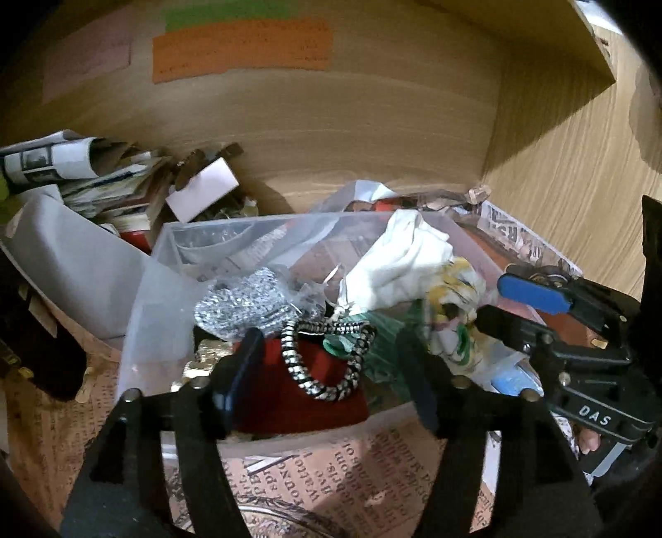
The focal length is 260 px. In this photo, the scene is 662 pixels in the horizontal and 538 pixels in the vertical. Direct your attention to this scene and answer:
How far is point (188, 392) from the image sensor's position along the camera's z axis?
0.066 m

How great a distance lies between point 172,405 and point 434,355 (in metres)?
0.095

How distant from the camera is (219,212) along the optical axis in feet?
0.797

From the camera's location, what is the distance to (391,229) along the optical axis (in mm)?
177

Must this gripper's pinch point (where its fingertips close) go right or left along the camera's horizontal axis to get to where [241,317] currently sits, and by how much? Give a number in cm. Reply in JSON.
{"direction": "left", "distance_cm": 4.9}

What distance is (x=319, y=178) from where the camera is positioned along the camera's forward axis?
32.8cm

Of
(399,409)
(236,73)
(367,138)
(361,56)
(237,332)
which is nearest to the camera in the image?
(399,409)

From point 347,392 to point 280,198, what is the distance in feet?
0.929

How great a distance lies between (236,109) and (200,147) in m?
0.062

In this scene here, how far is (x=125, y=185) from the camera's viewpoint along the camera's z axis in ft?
0.482

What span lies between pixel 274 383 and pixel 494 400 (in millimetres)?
88

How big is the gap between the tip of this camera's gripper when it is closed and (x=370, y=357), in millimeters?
28

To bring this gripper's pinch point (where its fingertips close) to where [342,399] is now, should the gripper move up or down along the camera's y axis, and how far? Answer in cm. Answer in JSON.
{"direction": "down", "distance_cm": 1.8}

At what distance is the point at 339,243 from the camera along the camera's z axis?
0.224 m

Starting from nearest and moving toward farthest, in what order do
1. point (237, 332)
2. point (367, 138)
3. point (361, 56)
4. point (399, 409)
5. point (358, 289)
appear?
point (399, 409), point (237, 332), point (358, 289), point (361, 56), point (367, 138)

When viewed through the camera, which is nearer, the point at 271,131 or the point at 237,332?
the point at 237,332

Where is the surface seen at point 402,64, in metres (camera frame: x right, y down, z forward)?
(0.093, -0.264, 0.243)

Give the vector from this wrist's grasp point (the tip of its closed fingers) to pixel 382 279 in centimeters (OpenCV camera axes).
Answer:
(3.4, -2.7, 3.5)

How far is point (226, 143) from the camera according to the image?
0.255 meters

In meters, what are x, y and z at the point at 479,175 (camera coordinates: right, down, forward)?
(0.285, -0.177, 0.406)

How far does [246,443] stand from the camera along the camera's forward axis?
7.4 centimetres

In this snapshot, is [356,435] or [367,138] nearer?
[356,435]

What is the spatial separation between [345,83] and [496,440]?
1.273 feet

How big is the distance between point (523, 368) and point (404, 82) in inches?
14.23

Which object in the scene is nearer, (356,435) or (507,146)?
(356,435)

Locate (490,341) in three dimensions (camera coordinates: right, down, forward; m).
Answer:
(0.101, 0.047, 0.133)

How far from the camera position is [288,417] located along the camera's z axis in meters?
0.085
